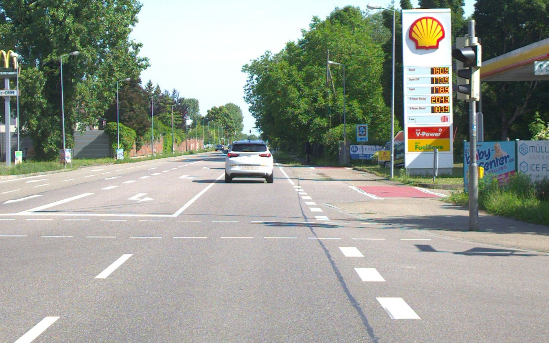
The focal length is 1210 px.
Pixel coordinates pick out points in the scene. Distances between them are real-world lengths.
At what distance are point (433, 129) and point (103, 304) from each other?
40.9 metres

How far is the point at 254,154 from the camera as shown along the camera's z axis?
4459 cm

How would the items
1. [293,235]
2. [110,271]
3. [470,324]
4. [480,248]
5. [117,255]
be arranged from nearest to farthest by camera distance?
[470,324]
[110,271]
[117,255]
[480,248]
[293,235]

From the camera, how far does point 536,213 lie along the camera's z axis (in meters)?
24.1

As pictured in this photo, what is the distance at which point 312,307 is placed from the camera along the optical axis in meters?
11.4

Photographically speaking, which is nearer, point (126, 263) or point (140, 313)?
point (140, 313)

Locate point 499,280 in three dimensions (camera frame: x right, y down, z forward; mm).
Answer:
(2505, 1207, 13586)

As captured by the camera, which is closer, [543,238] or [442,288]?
[442,288]

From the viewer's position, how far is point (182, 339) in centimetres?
936

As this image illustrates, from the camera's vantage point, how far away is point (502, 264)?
15.4 metres

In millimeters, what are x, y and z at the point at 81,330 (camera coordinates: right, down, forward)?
(-1552, 1272, 9761)

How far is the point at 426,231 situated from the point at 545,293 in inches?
346

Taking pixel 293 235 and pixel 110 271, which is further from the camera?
pixel 293 235

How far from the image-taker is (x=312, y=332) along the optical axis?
987 centimetres

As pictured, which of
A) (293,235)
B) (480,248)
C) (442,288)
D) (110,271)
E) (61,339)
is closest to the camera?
(61,339)

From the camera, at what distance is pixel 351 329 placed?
32.7 feet

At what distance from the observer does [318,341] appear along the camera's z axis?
9220 mm

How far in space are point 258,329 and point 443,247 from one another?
8.41 meters

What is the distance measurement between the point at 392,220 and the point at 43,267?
35.4 feet

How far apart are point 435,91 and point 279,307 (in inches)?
1602

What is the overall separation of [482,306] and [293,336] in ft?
8.62

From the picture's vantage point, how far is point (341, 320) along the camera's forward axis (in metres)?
10.4

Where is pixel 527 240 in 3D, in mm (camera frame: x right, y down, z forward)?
(4011, 1093, 19324)
